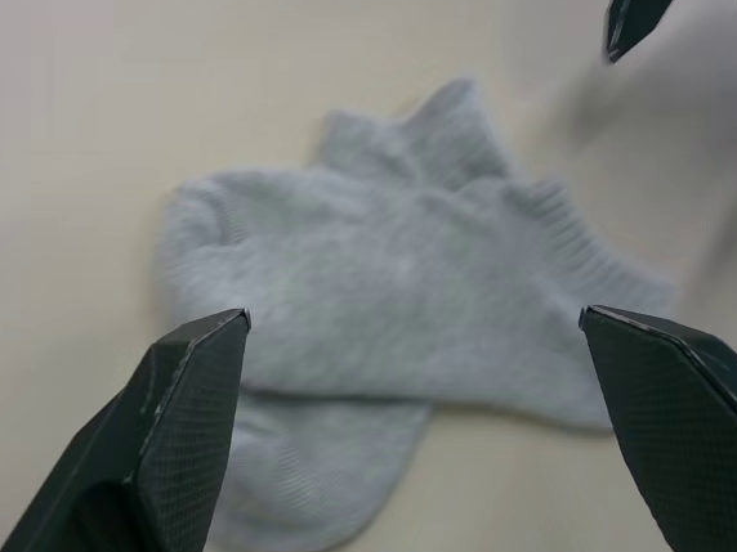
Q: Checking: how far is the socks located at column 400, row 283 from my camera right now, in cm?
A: 16.2 cm
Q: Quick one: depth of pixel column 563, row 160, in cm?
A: 21.3 cm
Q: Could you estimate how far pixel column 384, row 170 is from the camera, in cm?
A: 19.0 cm
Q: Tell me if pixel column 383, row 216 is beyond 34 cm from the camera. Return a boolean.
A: false
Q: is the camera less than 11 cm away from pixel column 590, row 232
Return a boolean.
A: false
